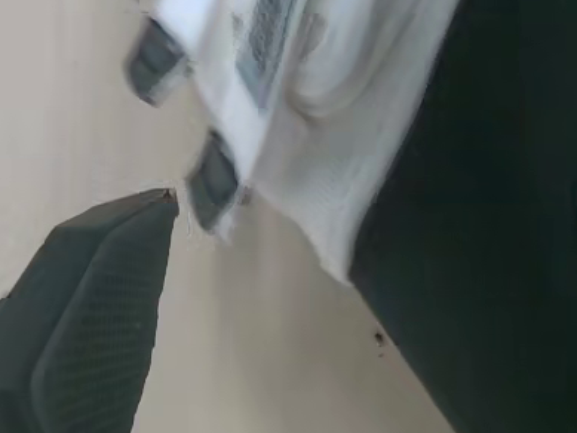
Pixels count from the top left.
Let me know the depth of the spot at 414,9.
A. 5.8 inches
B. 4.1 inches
B. 4.1 inches
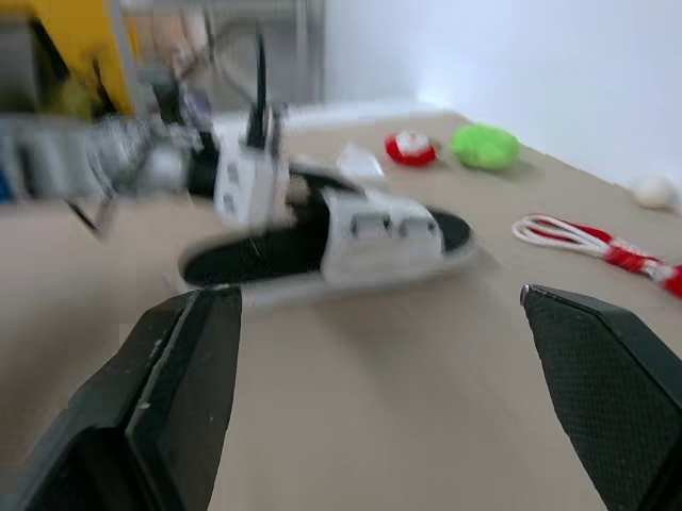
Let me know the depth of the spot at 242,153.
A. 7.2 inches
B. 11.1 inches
B. 11.1 inches
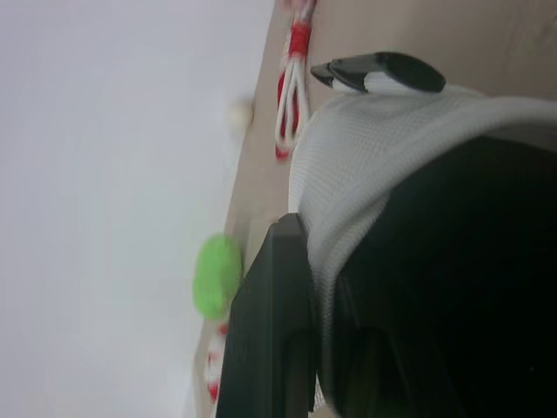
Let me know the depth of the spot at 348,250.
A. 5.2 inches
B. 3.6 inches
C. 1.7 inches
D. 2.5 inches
D. 2.5 inches
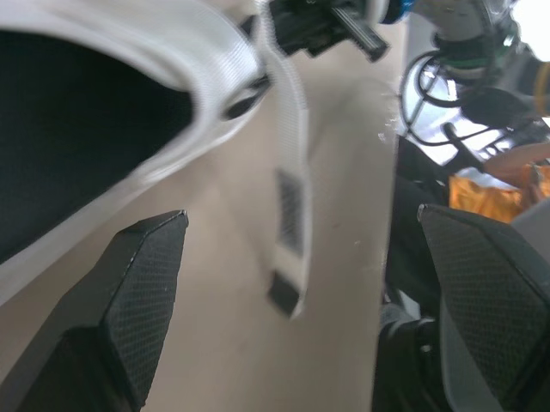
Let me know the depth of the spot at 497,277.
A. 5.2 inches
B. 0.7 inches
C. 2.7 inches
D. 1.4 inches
C. 2.7 inches
